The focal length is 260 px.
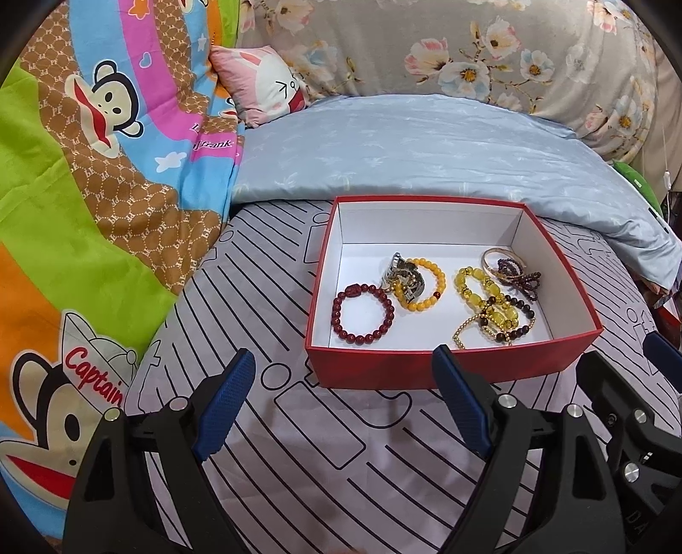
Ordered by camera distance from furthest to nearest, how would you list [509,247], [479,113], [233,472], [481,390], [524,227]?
[479,113]
[509,247]
[524,227]
[233,472]
[481,390]

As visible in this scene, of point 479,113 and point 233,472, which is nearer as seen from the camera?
point 233,472

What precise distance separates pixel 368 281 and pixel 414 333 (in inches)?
3.02

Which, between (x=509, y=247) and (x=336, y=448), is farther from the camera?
(x=509, y=247)

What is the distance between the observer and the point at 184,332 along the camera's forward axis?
0.235 meters

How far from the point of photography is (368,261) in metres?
0.290

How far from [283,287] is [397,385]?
0.154 meters

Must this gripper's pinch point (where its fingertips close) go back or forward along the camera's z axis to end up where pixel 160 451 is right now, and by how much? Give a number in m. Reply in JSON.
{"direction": "back", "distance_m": 0.087}

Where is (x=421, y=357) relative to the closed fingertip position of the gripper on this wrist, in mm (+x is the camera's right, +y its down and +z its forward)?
(46, 12, 10)

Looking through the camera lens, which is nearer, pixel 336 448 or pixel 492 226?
pixel 336 448

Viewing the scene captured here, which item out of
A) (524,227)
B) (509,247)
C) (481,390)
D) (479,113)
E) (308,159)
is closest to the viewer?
(481,390)

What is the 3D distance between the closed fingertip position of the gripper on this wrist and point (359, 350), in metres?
0.017

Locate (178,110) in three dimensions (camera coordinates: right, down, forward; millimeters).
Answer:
(-379, -388, 433)

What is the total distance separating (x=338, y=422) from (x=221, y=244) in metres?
0.282

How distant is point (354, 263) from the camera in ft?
0.954

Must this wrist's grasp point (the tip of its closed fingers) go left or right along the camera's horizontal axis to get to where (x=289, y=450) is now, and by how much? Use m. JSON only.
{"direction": "left", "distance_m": 0.037}

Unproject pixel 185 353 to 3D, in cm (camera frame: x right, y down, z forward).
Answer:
(-15.3, 7.5, 21.7)

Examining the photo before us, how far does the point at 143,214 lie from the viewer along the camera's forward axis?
289 millimetres

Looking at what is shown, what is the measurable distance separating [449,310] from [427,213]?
4.35 inches

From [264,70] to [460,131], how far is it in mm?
655

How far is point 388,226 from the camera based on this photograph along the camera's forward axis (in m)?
0.291

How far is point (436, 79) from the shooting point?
779 mm

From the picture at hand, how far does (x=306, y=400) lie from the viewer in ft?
0.608

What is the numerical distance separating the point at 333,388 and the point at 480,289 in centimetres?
17.7

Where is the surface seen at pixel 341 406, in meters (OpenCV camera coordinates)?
(0.000, 0.098, 0.180)

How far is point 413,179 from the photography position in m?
0.354

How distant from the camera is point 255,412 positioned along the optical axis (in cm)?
17.8
